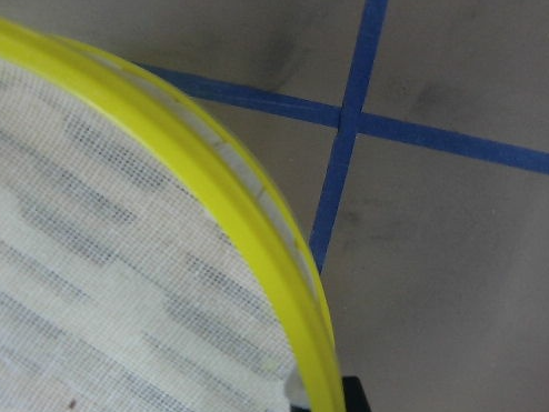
(1) Depth of point (121, 349) from the viewer? Measure in inches. Roughly is fine. Format: JSON
Solution: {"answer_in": 6}
(2) depth check: point (419, 160) beyond point (281, 238)? Format: JSON
Solution: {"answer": true}
(3) Need depth of point (161, 272) from the camera. Measure in inches. Roughly is fine. Format: JSON
Solution: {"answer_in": 6}
(4) How far off is point (309, 171) from whoever took this picture? Measure in inches. Roughly is fine. Format: JSON
Solution: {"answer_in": 10}
(5) What's the range from the camera to point (383, 375)? Measure in inches. Roughly is fine. Format: JSON
Solution: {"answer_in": 11}
